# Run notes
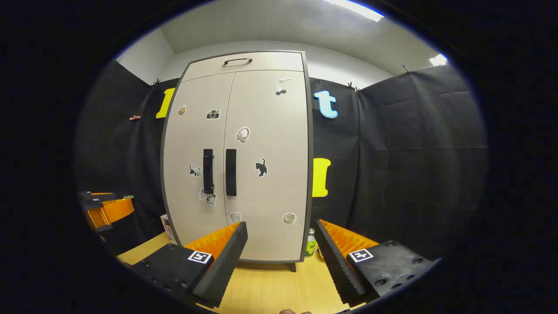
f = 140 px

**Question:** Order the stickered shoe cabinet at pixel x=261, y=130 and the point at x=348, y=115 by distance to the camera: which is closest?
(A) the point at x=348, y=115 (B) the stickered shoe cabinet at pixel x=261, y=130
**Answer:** B

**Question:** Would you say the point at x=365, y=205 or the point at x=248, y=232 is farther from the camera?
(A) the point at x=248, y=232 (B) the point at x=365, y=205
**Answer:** B

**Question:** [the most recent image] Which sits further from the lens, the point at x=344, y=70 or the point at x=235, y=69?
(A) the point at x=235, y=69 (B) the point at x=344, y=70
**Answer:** B

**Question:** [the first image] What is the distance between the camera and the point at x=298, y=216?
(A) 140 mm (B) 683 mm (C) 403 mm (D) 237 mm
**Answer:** C

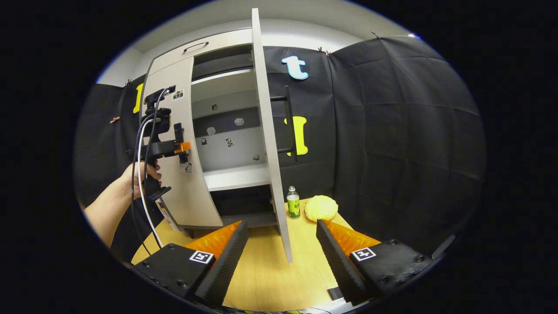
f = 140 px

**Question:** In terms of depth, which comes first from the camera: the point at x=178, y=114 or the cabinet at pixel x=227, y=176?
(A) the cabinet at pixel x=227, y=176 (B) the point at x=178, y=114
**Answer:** B

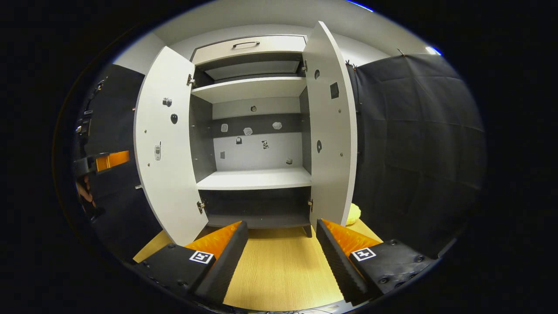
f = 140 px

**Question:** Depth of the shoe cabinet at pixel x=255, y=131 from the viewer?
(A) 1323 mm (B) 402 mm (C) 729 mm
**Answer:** C

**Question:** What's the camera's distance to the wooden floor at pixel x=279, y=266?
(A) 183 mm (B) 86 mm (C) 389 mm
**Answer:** C

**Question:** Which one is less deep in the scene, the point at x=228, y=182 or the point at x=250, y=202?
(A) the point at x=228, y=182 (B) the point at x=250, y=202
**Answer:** A

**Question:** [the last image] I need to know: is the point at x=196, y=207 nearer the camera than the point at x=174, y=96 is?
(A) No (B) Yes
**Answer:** A

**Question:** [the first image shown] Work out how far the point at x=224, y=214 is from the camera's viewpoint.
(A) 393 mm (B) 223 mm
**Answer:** A

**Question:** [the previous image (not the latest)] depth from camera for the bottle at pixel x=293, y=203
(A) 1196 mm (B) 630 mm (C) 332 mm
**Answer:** B

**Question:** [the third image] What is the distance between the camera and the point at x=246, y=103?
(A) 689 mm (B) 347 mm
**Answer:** A

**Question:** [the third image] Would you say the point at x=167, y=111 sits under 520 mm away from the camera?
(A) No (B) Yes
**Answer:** B

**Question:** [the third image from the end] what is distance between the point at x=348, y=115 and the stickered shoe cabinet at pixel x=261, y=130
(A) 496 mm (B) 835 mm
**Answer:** B

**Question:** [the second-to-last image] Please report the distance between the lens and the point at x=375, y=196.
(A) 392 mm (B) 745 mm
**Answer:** B

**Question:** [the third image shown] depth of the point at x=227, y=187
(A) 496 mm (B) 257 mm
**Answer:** A

